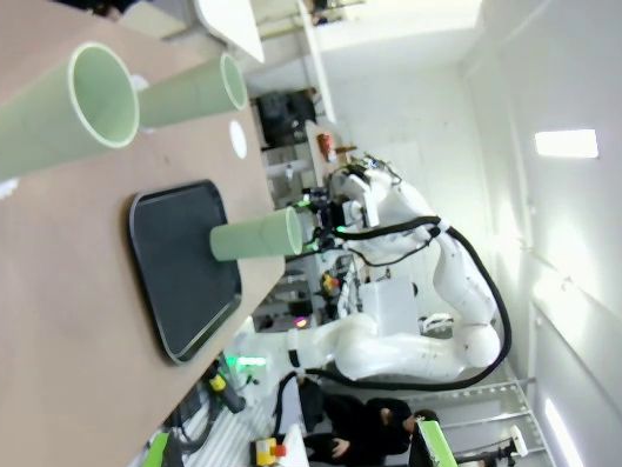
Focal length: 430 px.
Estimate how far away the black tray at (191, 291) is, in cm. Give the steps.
True size ≈ 26.1 cm
Opposite edges: (169, 189), (204, 342)
Size in pixels = √((204 - 169)² + (342 - 189)²) = 157 px
Distance from the camera = focal length × true size / size in pixels = 430 × 26.1 / 157 = 71.5 cm
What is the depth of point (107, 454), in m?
0.454
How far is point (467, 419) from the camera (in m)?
3.906
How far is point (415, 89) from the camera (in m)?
4.700
